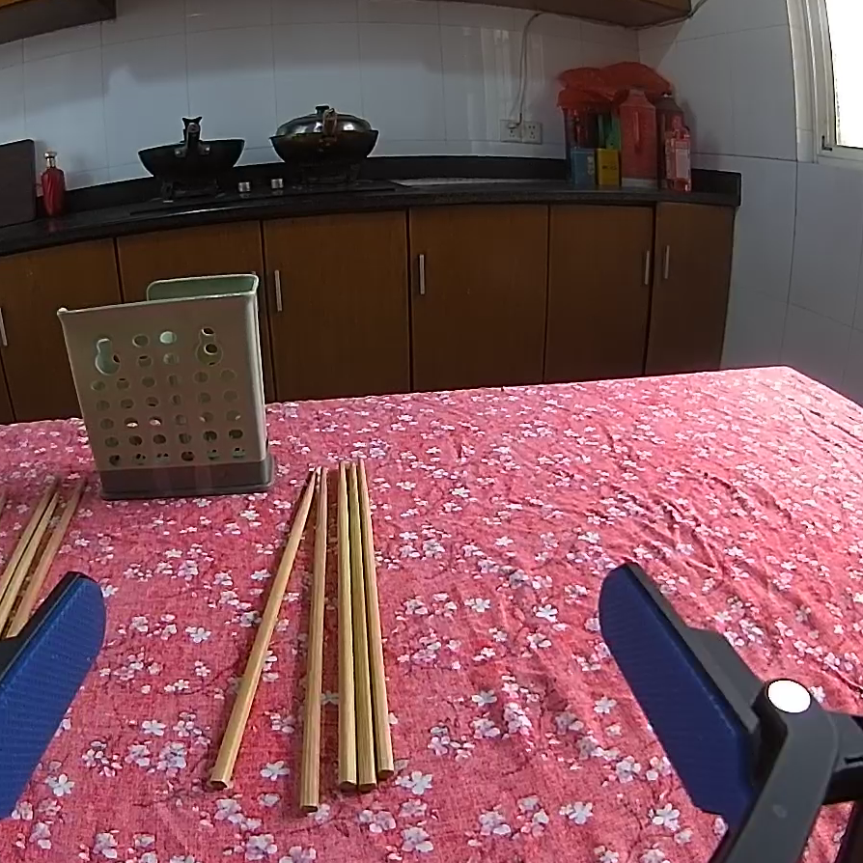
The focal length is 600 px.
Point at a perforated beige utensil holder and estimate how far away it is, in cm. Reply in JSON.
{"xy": [169, 371], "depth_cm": 38.0}
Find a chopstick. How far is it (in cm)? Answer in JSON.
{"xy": [297, 527], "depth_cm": 36.7}
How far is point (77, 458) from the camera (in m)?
0.477
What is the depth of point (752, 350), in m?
1.702
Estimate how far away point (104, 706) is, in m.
0.237
